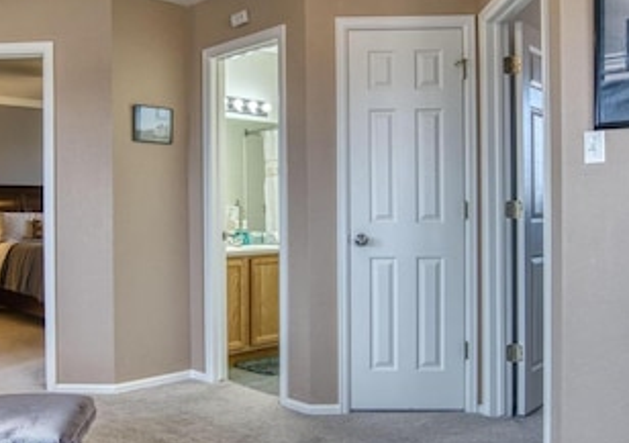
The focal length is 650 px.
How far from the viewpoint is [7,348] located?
5132 mm

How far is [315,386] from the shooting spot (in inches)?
136

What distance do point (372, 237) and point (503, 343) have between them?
0.84 meters

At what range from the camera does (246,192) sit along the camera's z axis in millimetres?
5817

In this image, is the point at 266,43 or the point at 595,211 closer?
the point at 595,211

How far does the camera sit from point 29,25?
148 inches

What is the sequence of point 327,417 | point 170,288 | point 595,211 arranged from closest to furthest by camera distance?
point 595,211
point 327,417
point 170,288

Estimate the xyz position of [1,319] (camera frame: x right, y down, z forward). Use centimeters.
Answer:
(-328, 103, 655)

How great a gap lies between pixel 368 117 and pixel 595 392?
68.7 inches

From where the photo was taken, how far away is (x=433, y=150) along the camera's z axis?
137 inches

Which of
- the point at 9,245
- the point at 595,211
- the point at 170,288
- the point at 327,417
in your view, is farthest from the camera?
the point at 9,245

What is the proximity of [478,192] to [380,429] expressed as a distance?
129 centimetres

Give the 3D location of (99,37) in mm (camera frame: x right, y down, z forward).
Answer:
(-1268, -1074, 3776)

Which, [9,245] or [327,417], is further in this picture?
[9,245]

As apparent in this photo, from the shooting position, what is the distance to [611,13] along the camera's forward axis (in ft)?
7.53

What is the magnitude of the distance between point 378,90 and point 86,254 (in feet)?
6.27

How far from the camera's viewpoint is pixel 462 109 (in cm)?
345

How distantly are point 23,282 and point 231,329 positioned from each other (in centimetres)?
275

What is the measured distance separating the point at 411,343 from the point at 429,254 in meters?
0.48

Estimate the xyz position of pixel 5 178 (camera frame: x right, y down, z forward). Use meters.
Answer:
(-3.66, -0.50, 7.47)

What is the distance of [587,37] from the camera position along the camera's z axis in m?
2.37

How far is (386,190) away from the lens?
3.47 meters
